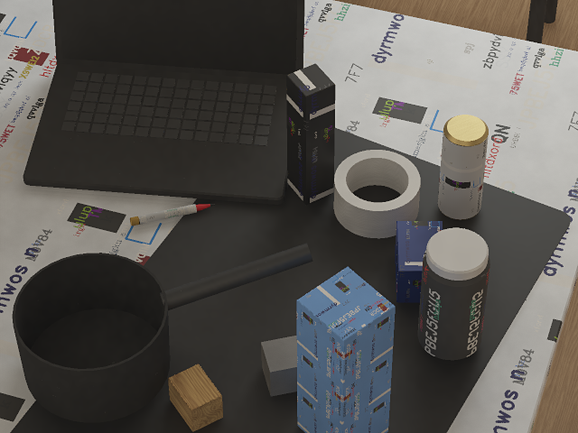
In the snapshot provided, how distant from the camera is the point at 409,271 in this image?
2047 mm

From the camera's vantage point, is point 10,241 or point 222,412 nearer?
point 222,412

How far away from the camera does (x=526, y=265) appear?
212.5cm

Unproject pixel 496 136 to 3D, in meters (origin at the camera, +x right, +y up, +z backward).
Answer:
(0.264, 0.102, -2.280)

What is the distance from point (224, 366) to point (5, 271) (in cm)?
30.3

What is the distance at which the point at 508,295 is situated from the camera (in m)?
2.09

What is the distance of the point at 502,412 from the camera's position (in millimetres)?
1979

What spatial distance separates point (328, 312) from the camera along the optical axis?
1.80m

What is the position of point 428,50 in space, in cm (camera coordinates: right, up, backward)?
(18.7, 22.3, -239.5)

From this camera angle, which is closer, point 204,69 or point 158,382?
point 158,382

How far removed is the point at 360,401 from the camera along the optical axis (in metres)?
1.87

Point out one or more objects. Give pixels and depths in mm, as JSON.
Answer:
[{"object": "laptop", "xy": [170, 98], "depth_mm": 2310}]

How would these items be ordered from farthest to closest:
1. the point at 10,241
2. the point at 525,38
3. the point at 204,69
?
the point at 525,38
the point at 204,69
the point at 10,241

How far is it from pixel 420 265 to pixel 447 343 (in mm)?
104

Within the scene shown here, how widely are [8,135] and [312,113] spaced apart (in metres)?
0.43

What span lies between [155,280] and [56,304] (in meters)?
0.14

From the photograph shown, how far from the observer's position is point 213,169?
2.22 m

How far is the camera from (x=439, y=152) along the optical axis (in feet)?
7.42
